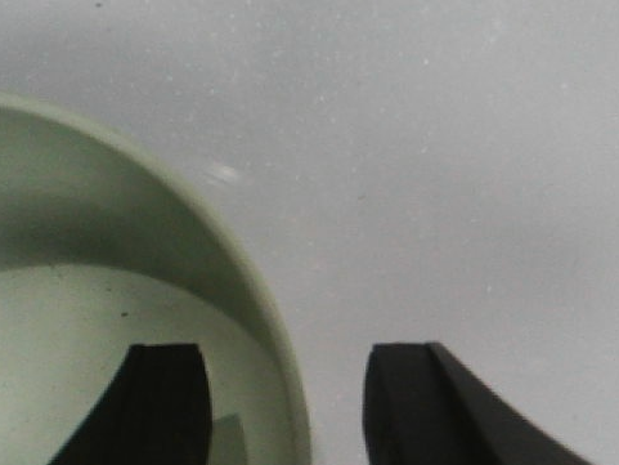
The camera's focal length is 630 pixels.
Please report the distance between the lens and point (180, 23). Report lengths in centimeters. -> approx. 16.8 centimeters
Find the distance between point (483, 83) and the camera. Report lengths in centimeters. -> approx. 16.3 centimeters
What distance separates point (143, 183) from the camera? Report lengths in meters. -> approx. 0.138 meters
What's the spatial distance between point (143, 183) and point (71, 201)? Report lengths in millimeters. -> approx. 21 millimeters
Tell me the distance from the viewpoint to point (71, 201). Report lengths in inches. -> approx. 5.7 inches
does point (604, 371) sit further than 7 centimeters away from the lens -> yes
